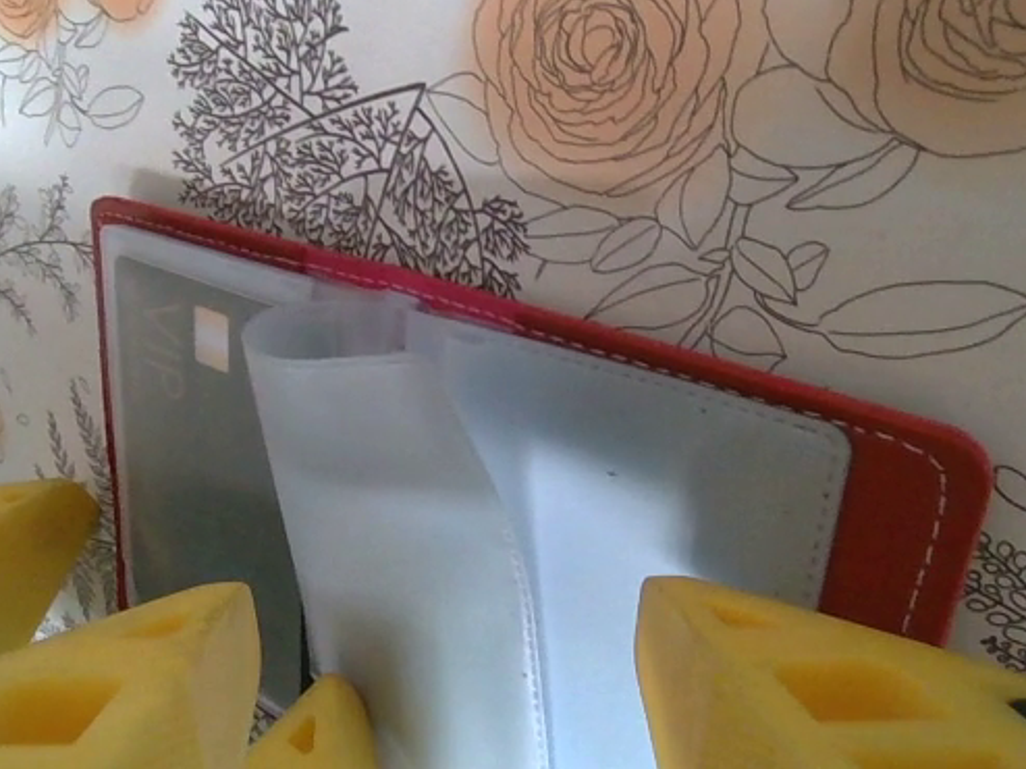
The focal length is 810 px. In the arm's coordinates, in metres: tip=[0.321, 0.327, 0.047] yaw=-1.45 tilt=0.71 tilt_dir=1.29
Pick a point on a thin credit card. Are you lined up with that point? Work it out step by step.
Thin credit card: pixel (204, 506)
Going straight down, the gripper lands at: (571, 527)
Error right in the image ≈ -0.079 m
Error up in the image ≈ -0.015 m, ignoring height (the point only appears above the landing spot because of the viewpoint)
Image right, in the arm's axes = (cos(yaw), sin(yaw)) = (cos(-1.45), sin(-1.45)) = (0.121, -0.993)
Image up, in the arm's axes = (-sin(yaw), cos(yaw)) = (0.993, 0.121)
Move = error right × image right + error up × image up = -0.079 × (0.121, -0.993) + (-0.015) × (0.993, 0.121) = (-0.024, 0.077) m
New position = tip + move = (0.321, 0.327) + (-0.024, 0.077) = (0.297, 0.404) m
Length of the move = √((-0.024)² + 0.077²) = 0.081 m
Lined up (within 0.02 m)? 0.081 ≥ 0.02, so no
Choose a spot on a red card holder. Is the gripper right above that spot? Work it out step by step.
Red card holder: pixel (919, 474)
Going straight down, the gripper lands at: (571, 527)
Error right in the image ≈ 0.041 m
Error up in the image ≈ 0.018 m
Image right, in the arm's axes = (cos(yaw), sin(yaw)) = (cos(-1.45), sin(-1.45)) = (0.121, -0.993)
Image up, in the arm's axes = (-sin(yaw), cos(yaw)) = (0.993, 0.121)
Move = error right × image right + error up × image up = 0.041 × (0.121, -0.993) + 0.018 × (0.993, 0.121) = (0.023, -0.039) m
New position = tip + move = (0.321, 0.327) + (0.023, -0.039) = (0.344, 0.288) m
Length of the move = √(0.023² + (-0.039)²) = 0.045 m
Lined up (within 0.02 m)? 0.045 ≥ 0.02, so no
